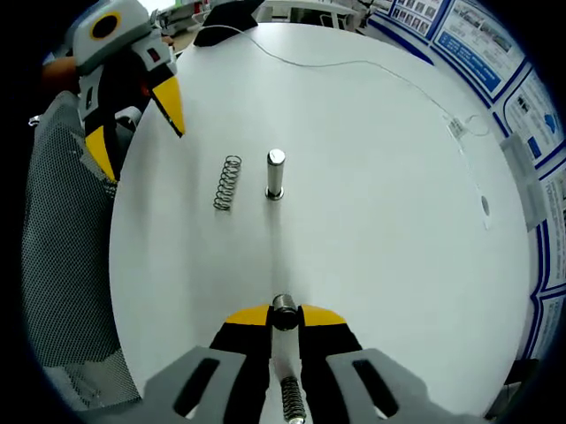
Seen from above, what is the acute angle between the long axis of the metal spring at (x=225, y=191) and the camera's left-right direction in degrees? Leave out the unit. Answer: 82
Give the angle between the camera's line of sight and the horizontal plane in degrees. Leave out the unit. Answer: 71
